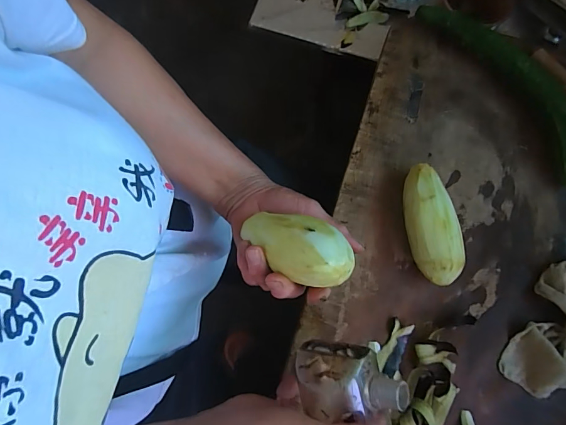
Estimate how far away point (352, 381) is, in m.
0.244
